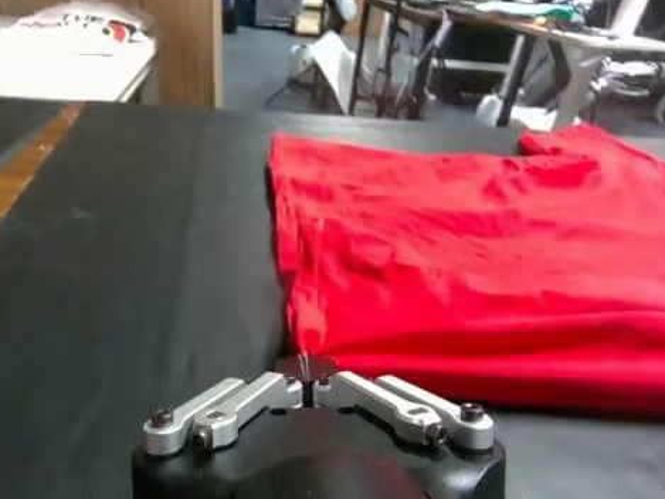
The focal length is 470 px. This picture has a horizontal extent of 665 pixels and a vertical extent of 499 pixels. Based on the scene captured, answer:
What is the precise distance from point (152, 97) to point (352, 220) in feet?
2.932

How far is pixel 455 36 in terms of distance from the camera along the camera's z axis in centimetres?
380.8

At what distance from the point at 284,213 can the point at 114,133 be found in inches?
9.20

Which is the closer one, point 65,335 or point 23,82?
point 65,335

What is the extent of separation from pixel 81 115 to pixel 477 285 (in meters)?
0.446

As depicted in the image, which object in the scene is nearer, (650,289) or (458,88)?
(650,289)

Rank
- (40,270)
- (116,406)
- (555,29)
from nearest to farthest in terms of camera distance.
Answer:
1. (116,406)
2. (40,270)
3. (555,29)

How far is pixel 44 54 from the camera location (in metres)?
0.698

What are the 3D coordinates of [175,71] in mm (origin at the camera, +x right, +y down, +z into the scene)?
(-361, -407, 1035)

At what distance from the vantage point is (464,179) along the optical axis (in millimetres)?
458

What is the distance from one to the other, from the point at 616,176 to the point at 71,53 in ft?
2.564

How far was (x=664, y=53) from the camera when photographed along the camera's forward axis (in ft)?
5.015

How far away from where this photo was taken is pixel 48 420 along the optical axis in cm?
18.7

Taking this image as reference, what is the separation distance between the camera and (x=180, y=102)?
106.2 cm

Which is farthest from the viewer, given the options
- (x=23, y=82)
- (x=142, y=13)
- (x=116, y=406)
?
(x=142, y=13)

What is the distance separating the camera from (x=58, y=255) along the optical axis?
28.1 cm

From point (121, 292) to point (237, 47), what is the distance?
194.78 inches

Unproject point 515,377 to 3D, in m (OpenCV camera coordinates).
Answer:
(0.090, 0.064, 0.240)

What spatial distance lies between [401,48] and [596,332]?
451.5cm

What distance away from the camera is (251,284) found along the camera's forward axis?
0.290 metres

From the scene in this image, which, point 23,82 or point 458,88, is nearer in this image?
point 23,82

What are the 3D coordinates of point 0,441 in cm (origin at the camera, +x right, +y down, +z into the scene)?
(-13.5, 7.9, 17.5)

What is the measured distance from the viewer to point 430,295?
0.283m
